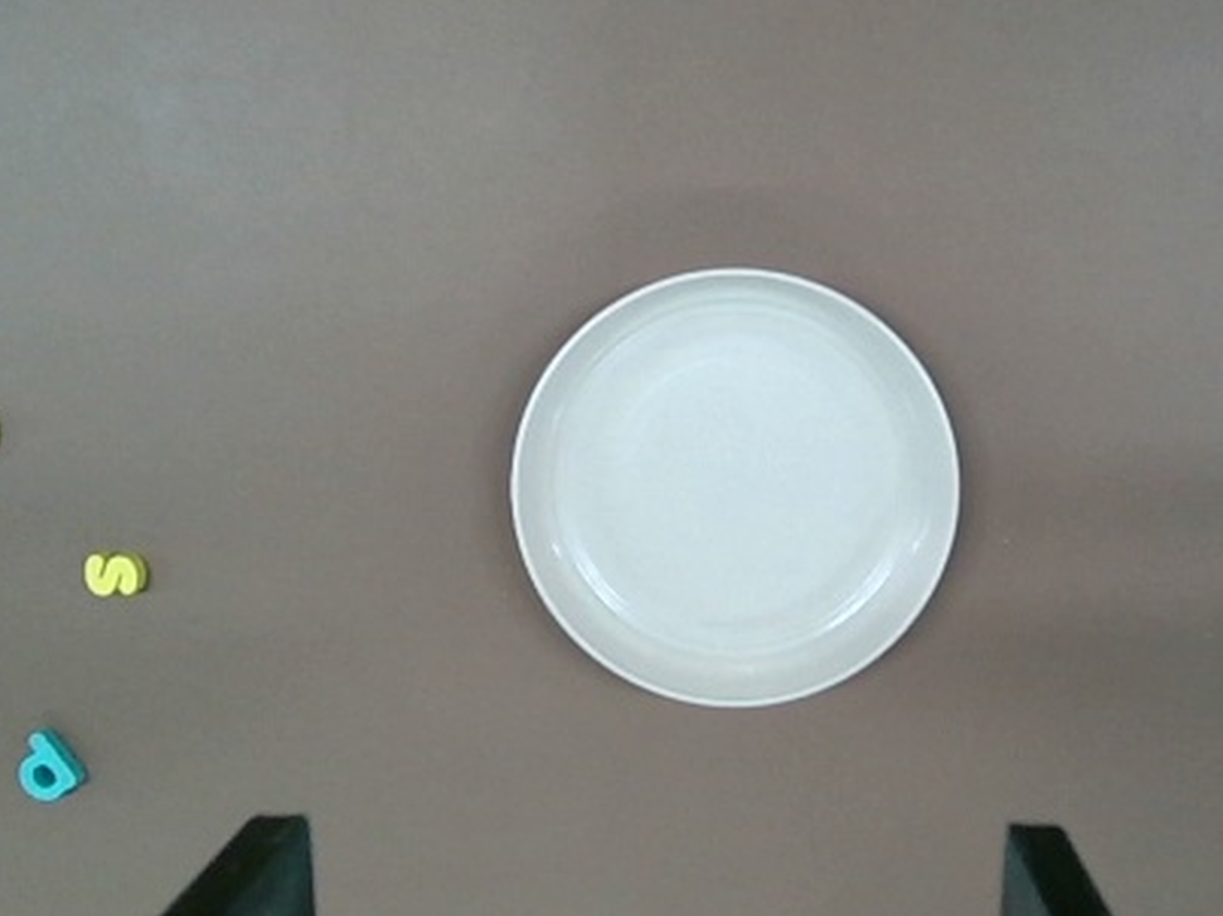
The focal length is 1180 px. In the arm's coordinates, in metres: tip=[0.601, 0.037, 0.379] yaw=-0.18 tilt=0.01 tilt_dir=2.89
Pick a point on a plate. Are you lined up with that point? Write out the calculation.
Plate: pixel (732, 486)
Spot straight below the gripper: (724, 459)
Gap right in the image ≈ 0.003 m
Gap up in the image ≈ -0.013 m
Image right, in the arm's axes = (cos(yaw), sin(yaw)) = (cos(-0.18), sin(-0.18)) = (0.984, -0.179)
Image up, in the arm's axes = (-sin(yaw), cos(yaw)) = (0.179, 0.984)
Move = gap right × image right + gap up × image up = 0.003 × (0.984, -0.179) + (-0.013) × (0.179, 0.984) = (0.001, -0.013) m
Target = tip + move = (0.601, 0.037) + (0.001, -0.013) = (0.602, 0.024) m
Length of the move = √(0.001² + (-0.013)²) = 0.013 m
Lined up (within 0.02 m)? 0.013 < 0.02, so yes
